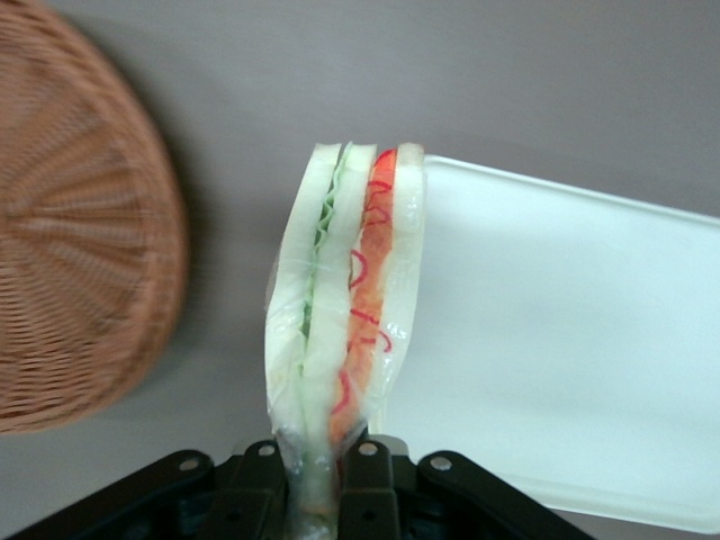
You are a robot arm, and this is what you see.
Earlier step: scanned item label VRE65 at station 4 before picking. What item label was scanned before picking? VRE65
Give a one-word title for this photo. Sandwich
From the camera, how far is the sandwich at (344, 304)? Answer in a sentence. It's about 5.2 inches away.
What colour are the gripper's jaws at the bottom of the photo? Black
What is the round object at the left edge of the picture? It is a woven wicker basket or tray.
